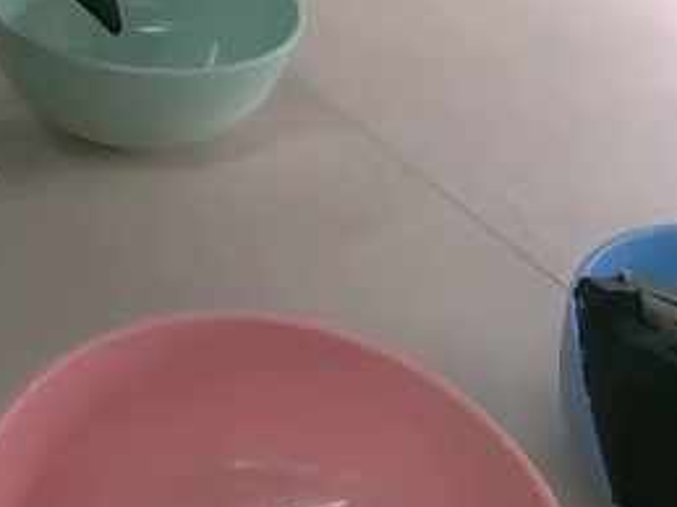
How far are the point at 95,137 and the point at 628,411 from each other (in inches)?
11.83

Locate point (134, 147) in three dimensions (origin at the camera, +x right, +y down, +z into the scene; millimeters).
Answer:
(-79, -41, 396)

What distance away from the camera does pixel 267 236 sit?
375 millimetres

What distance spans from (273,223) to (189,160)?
1.79 inches

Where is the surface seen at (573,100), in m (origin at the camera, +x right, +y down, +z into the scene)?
(0.108, -0.073, 0.512)

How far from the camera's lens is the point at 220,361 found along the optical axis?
269 millimetres

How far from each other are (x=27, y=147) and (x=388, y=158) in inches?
5.85

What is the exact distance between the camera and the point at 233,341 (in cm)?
26.7

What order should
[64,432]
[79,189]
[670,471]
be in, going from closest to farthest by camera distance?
[670,471], [64,432], [79,189]

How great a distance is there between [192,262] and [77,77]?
7.6cm

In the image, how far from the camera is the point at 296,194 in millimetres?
400

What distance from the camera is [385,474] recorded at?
276 mm

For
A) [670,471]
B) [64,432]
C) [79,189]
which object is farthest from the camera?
[79,189]

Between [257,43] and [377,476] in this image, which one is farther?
[257,43]

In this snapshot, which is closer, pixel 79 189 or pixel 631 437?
pixel 631 437

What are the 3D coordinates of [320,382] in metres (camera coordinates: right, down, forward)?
(-0.006, 0.034, 0.278)

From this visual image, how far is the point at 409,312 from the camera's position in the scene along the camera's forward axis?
36.2 cm

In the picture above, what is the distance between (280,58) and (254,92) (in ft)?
0.05

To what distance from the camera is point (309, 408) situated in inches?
11.03

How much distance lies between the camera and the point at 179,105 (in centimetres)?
36.0

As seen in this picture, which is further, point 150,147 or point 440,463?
point 150,147

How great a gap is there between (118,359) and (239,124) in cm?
19.8

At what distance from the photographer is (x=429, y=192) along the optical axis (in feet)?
1.39
